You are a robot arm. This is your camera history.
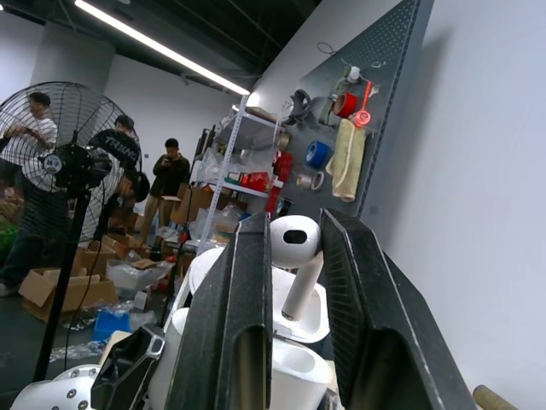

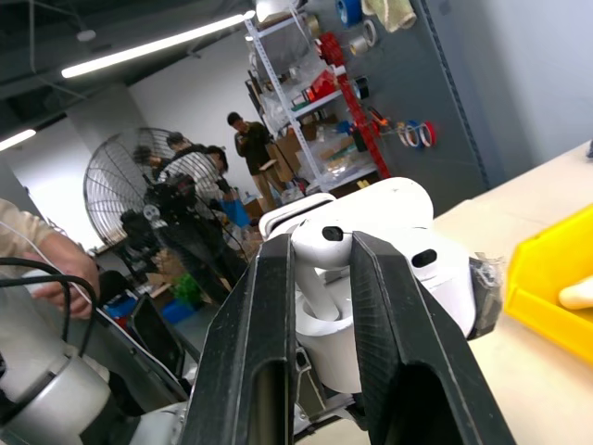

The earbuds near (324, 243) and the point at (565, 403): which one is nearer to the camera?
The earbuds near (324, 243) is nearer the lens.
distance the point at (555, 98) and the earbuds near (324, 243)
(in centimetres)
My estimate is 108.6 cm.
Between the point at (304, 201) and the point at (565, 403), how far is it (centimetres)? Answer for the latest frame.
Straight line: 26.0 cm.
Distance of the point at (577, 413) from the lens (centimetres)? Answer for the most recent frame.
Maybe 25.7 cm.
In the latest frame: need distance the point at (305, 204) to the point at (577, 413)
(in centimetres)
Roughly 26.0 cm in a straight line.
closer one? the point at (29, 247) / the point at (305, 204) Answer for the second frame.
That's the point at (305, 204).
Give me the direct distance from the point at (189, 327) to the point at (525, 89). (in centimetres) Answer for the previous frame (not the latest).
Somewhere around 108.2 cm.
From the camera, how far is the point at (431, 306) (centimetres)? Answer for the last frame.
About 6.7 cm from the camera.
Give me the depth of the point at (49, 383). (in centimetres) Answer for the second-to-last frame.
That's 20.7 cm.
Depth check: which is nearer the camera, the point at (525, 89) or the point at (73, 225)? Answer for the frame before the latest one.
It's the point at (525, 89).
